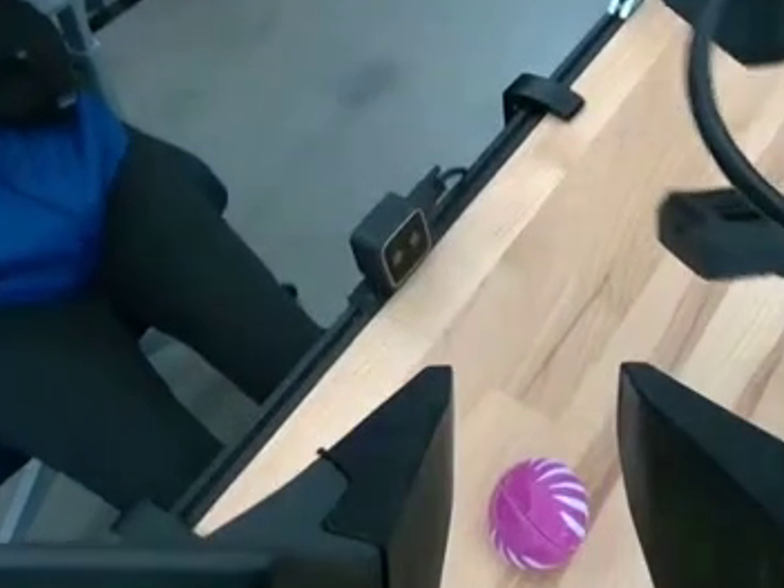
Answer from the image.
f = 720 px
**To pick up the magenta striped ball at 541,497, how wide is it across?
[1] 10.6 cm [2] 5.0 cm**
2

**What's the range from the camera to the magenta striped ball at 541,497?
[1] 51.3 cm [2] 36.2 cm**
2

